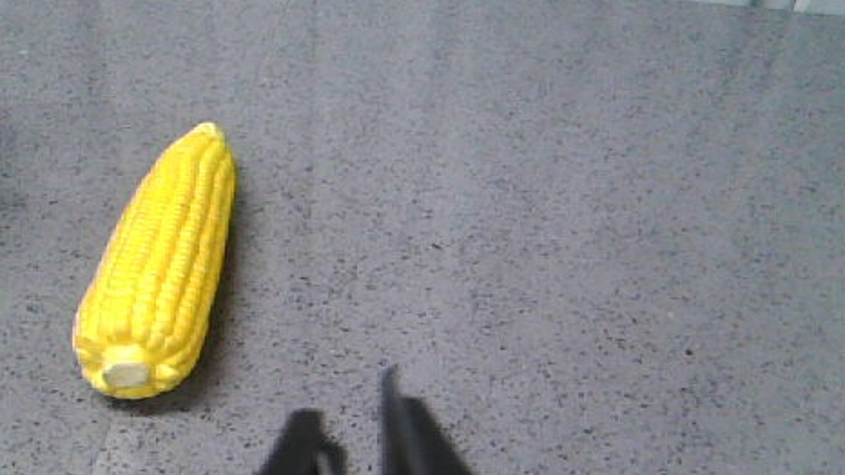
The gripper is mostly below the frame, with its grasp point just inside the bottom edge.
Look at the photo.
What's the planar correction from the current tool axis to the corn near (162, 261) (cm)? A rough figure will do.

8 cm left; 7 cm down.

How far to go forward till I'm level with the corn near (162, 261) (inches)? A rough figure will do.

9 in.

